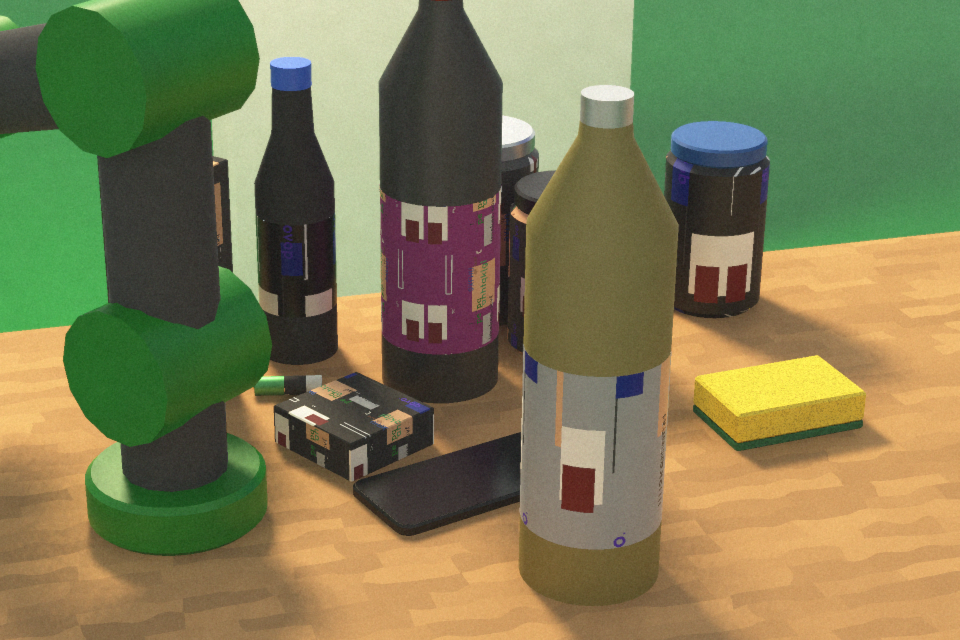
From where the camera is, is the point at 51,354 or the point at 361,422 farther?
the point at 51,354

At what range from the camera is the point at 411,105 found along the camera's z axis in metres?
1.312

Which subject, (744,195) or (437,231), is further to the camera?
(744,195)

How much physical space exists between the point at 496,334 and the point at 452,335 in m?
0.046

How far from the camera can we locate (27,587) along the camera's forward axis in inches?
45.99

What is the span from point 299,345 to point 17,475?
9.90 inches

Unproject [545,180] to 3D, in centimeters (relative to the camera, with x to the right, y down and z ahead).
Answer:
(5.0, -10.7, 145.3)

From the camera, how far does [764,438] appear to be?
134.4cm

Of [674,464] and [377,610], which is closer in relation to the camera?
[377,610]

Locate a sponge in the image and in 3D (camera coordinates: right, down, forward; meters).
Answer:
[778, 402], at (0.211, 0.058, 1.344)

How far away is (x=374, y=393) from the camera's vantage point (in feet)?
4.425

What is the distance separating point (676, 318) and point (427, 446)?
30.0cm

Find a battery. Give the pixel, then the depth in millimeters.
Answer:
(286,385), 1403 millimeters

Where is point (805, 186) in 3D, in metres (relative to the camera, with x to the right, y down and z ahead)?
(0.640, -0.263, 3.740)

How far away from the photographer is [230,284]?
1208 mm

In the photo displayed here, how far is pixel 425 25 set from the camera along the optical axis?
4.304ft

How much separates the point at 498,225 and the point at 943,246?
510mm

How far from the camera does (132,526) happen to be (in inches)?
47.02

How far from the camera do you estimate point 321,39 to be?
295.0 centimetres
